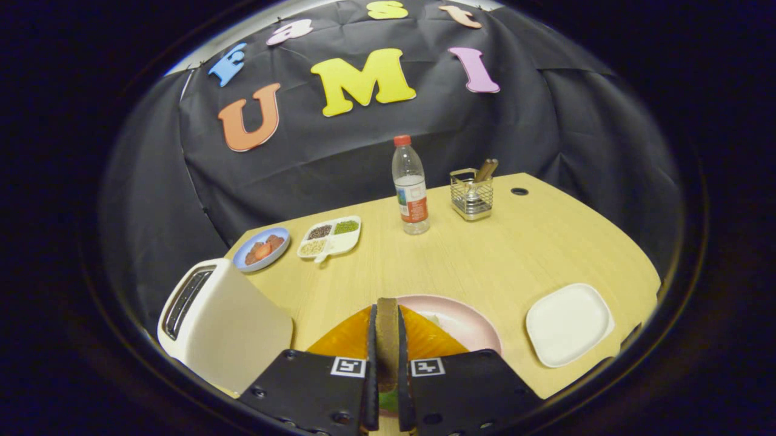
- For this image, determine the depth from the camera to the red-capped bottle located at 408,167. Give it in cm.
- 35.9 cm
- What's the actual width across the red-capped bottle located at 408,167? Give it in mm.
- 59 mm
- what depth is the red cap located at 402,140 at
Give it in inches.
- 13.3 in
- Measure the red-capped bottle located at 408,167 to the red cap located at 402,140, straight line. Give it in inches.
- 2.4 in
